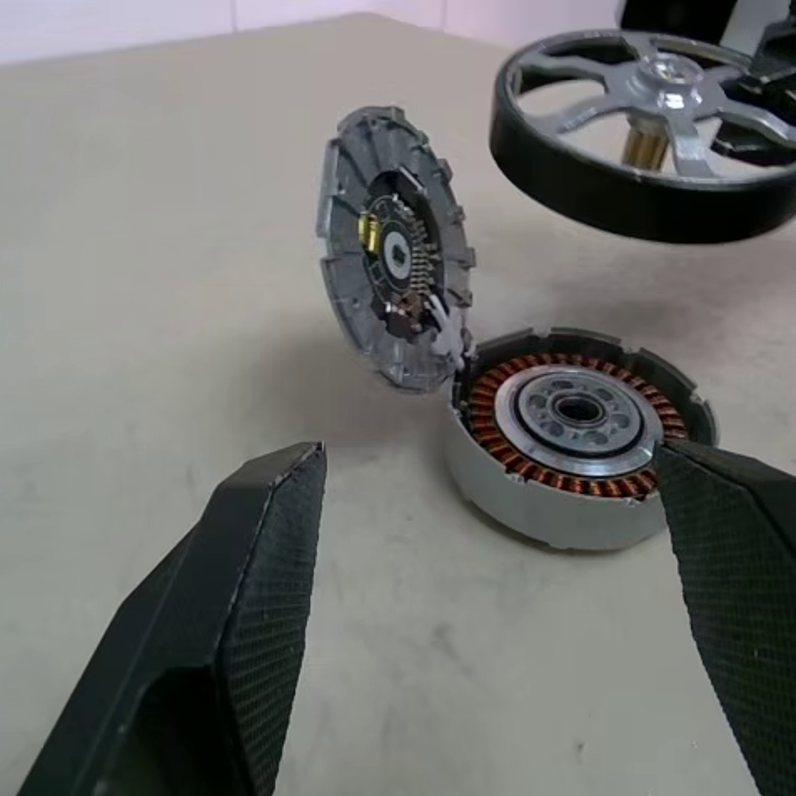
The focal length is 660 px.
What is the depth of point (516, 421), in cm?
19.1
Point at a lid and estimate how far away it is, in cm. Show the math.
Position in the image: (396, 266)
Edge pixels: (359, 109), (430, 390)
Apparent span = sqrt((430 - 359)^2 + (390 - 109)^2) = 290 px
Actual span: about 7.2 cm
Distance = focal length * actual span / apparent span = 660 * 7.2 / 290 = 16.4 cm
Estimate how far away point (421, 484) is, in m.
0.200
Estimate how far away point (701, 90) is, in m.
0.164
